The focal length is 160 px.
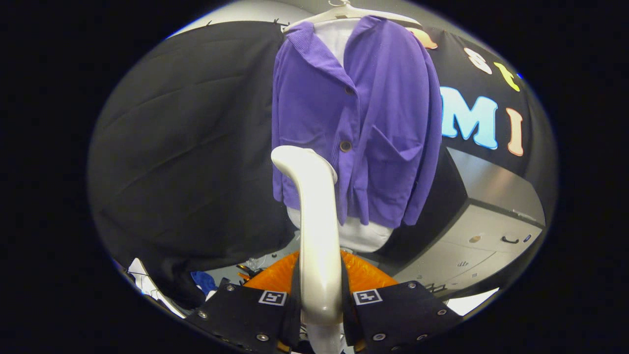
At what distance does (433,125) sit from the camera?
0.232 metres

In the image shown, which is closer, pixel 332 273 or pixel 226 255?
pixel 332 273

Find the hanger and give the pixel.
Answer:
[343, 12]

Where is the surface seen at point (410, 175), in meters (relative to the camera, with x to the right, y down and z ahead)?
(0.181, -0.018, 0.286)

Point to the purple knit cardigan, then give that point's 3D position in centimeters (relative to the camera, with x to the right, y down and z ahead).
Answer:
(356, 128), at (6.5, -11.1, 26.5)

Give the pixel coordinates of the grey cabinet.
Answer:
(483,244)

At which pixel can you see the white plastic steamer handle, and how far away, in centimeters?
(317,231), 11.5 centimeters

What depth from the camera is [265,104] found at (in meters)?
0.786

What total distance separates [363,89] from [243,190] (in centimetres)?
90.9

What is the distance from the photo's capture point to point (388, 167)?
283mm

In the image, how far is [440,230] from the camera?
30.4 centimetres

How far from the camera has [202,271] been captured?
0.895 meters

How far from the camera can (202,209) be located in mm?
750

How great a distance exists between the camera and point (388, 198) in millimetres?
334

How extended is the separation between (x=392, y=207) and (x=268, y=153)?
809 mm

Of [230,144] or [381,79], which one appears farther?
[230,144]

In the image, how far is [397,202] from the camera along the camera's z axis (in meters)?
0.333

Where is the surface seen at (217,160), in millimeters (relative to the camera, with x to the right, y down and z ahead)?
(-530, -141, 718)

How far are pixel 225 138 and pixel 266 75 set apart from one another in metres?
0.482

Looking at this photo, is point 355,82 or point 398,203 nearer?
point 355,82

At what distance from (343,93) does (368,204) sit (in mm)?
279
